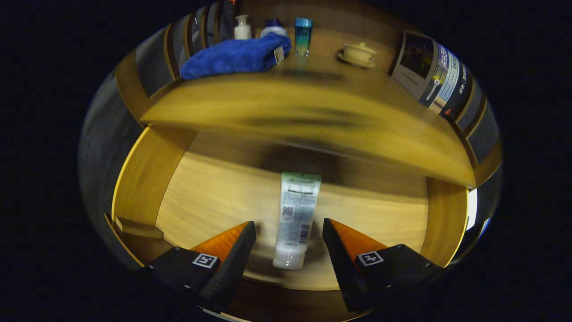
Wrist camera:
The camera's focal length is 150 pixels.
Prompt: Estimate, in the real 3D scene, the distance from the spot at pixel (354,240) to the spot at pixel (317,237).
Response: 8.5 centimeters.

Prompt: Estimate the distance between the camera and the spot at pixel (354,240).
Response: 9.3 centimeters.

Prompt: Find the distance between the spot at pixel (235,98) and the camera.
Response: 13.7 centimeters.

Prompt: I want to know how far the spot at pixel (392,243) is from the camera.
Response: 15.2 centimeters.

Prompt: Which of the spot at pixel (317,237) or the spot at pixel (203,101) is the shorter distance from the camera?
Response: The spot at pixel (203,101).

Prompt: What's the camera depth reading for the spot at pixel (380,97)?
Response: 15.4 centimeters.

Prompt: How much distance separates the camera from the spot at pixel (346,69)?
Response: 20.9 centimeters.

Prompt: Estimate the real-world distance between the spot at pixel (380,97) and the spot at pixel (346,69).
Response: 12.2 centimeters.

